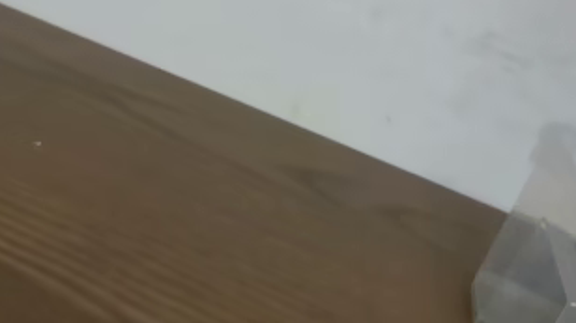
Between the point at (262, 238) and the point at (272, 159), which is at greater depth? Seen from the camera, of the point at (262, 238) and the point at (272, 159) the further one is the point at (272, 159).
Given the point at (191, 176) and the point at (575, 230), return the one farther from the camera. Ranking the point at (191, 176) and the point at (575, 230) by depth, the farther comes out as the point at (191, 176).
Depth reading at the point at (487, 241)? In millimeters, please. The distance between the lens and the point at (487, 241) is 565 millimeters.
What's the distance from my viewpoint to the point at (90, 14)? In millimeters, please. The camera is separated from the point at (90, 14) by 622 millimeters.
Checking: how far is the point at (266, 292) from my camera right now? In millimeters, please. The point at (266, 292) appears at a camera distance of 389 millimeters.
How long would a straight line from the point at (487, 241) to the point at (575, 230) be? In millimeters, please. Measured in 3D, the distance from the point at (487, 241) to the point at (575, 230) is 249 millimeters.
